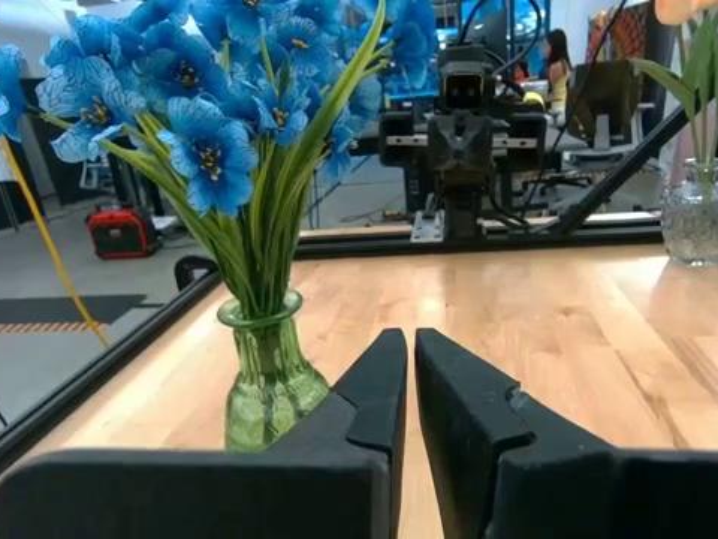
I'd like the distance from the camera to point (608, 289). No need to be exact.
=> 58 cm
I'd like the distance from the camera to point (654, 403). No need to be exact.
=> 37 cm
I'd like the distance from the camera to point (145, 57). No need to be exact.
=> 17 cm
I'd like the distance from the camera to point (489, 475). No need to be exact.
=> 6 cm
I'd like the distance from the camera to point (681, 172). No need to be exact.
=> 65 cm
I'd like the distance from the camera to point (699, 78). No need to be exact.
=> 53 cm
